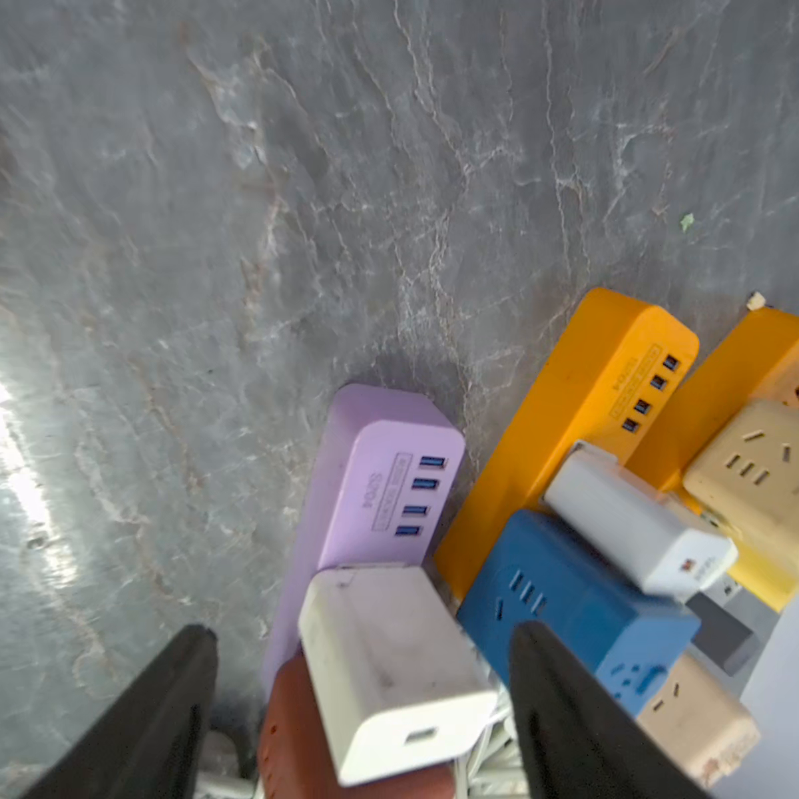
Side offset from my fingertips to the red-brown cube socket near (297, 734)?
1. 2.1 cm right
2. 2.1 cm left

2. 2.1 cm left

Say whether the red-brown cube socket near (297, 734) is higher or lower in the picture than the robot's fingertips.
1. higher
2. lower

2. lower

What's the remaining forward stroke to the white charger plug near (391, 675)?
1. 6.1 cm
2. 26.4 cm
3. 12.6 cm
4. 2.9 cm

4. 2.9 cm

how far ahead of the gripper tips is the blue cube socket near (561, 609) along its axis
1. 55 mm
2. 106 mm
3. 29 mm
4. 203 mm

1. 55 mm

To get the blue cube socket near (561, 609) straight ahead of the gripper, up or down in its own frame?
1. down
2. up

1. down

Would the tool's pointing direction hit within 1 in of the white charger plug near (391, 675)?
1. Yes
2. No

2. No

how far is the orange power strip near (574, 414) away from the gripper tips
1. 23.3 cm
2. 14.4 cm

2. 14.4 cm

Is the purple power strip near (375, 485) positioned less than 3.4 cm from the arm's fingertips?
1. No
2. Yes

1. No

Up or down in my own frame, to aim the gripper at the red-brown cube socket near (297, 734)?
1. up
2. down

2. down

